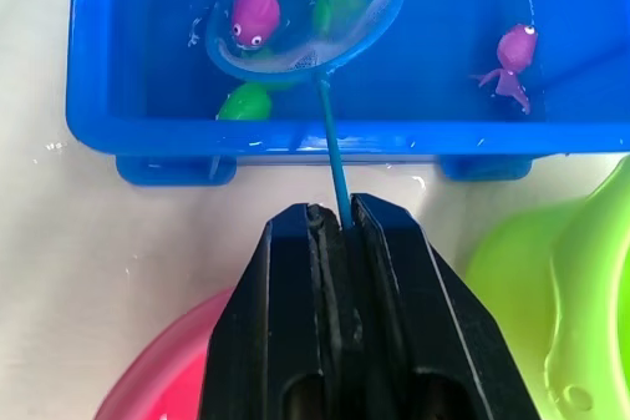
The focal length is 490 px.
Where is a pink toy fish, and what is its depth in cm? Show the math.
Pixel: (518, 44)
Opposite edges: (502, 95), (537, 33)
Size in pixels = √((537 − 502)² + (95 − 33)²) = 71 px
Physical size ≈ 3.1 cm
Distance = focal length × physical size ÷ size in pixels = 490 × 3.1 ÷ 71 = 21.4 cm
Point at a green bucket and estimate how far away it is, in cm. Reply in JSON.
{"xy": [589, 283], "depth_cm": 13.7}
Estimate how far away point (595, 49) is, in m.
0.191
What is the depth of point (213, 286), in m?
0.197
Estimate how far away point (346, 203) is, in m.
0.091
